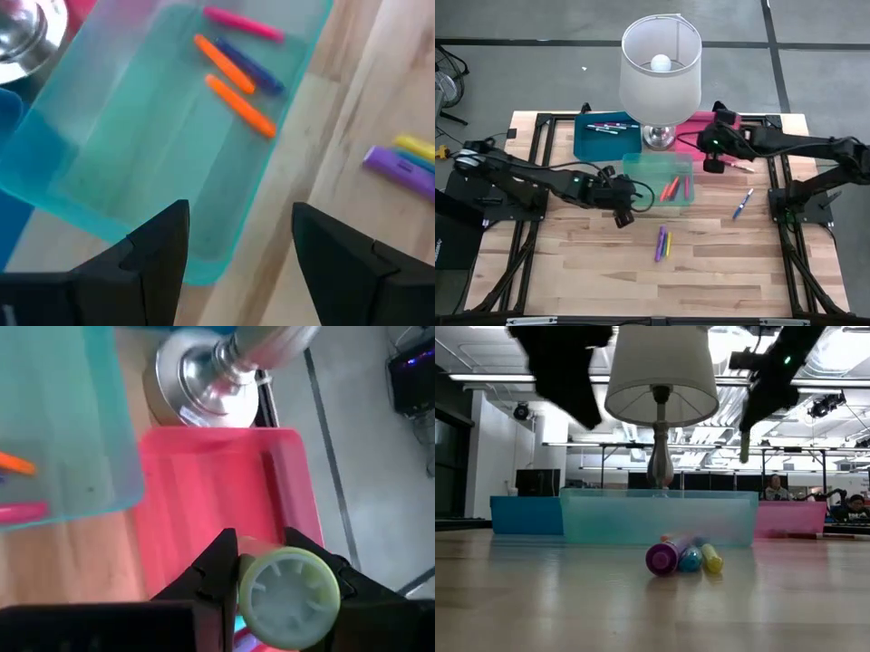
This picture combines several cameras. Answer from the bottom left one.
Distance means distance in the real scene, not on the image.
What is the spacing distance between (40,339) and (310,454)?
155.6 centimetres

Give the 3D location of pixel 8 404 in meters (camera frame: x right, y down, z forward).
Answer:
(-0.169, -0.069, 0.245)

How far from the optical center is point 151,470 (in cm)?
29.6

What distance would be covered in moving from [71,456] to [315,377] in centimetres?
184.4

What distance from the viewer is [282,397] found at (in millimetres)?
1623

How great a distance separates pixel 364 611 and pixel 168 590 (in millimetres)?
39

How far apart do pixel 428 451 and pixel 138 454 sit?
291.1cm

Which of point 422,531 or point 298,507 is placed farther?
point 422,531

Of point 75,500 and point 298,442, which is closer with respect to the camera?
point 75,500

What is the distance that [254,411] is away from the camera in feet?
1.094

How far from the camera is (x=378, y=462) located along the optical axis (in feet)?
6.588

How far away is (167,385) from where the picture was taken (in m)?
0.291

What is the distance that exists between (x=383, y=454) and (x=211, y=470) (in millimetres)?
2113

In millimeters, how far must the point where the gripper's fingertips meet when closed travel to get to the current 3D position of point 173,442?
188

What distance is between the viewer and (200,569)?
0.073m

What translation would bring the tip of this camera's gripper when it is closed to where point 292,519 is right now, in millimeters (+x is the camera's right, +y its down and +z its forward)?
(74, 19, 243)

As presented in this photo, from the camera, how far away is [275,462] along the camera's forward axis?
0.358 meters

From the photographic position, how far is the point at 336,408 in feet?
6.113

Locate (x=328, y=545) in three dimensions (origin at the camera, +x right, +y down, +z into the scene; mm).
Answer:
(623, 317, 1611)

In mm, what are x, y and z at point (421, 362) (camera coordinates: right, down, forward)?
(1493, -931, 2046)

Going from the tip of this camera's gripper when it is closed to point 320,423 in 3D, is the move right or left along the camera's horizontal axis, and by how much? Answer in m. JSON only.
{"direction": "right", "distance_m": 0.611}

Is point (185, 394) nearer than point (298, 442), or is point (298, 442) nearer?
point (185, 394)

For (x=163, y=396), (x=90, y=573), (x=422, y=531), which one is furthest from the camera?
(x=422, y=531)

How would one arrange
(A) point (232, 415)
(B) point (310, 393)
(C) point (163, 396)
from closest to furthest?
(C) point (163, 396)
(A) point (232, 415)
(B) point (310, 393)

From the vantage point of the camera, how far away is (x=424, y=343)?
203.5cm

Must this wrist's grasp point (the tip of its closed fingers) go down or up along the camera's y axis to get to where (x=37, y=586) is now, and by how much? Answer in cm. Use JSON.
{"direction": "down", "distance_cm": 5.7}

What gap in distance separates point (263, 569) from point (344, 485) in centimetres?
186.9
